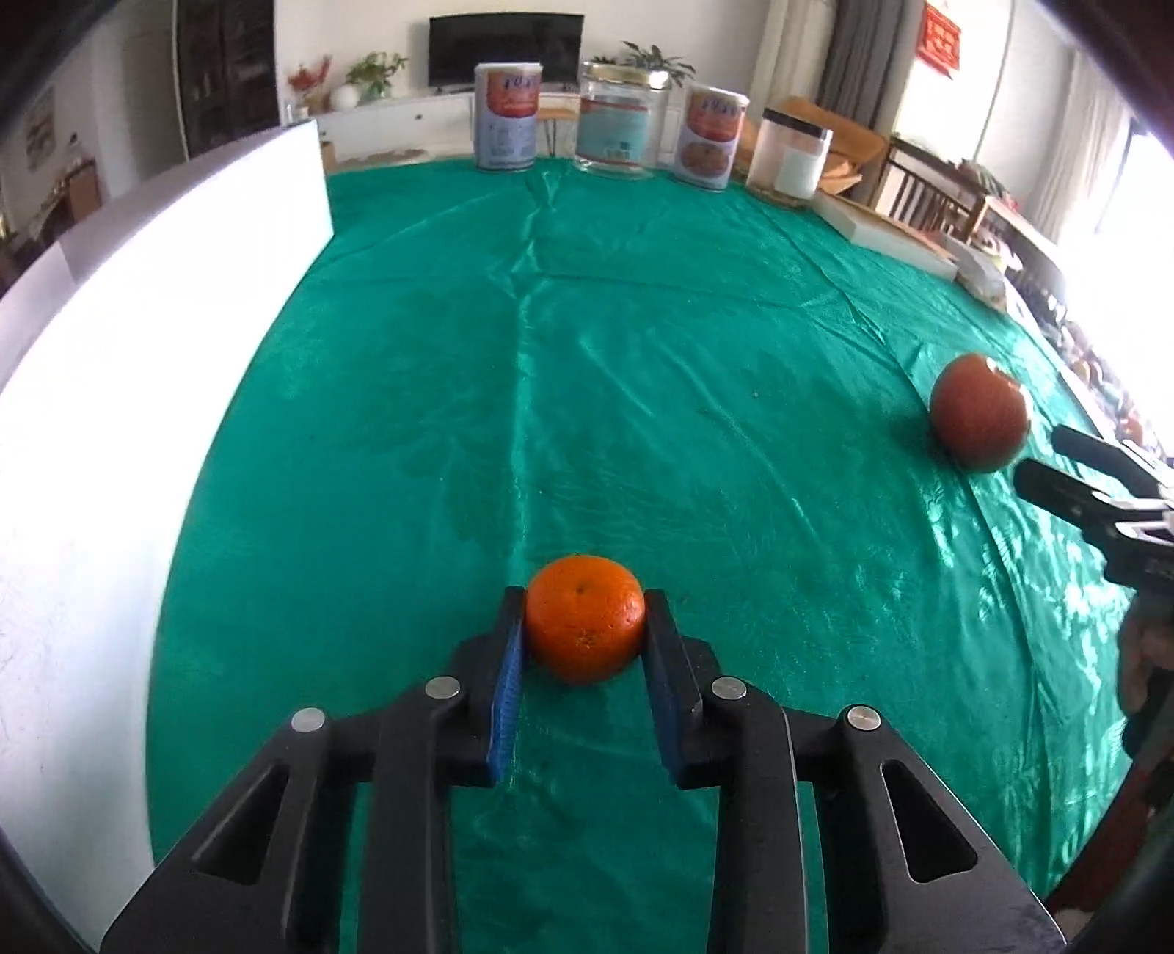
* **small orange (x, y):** (x=585, y=627)
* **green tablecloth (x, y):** (x=587, y=331)
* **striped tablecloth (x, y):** not in the image
